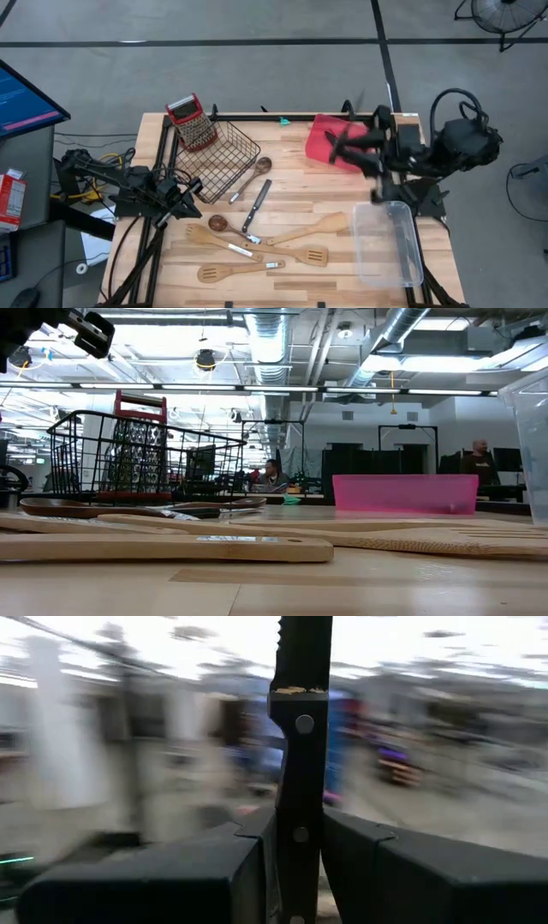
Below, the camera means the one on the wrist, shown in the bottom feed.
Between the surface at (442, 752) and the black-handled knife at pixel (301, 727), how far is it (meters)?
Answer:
Around 5.158 m, point to point.
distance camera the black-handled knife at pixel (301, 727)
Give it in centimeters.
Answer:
Maybe 9.4 cm.
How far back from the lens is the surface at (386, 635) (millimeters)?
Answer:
The depth is 4222 mm.
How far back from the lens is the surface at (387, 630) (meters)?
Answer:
I'd say 4.203 m.
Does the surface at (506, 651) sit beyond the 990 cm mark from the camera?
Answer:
no
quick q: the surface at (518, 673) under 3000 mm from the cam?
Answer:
no
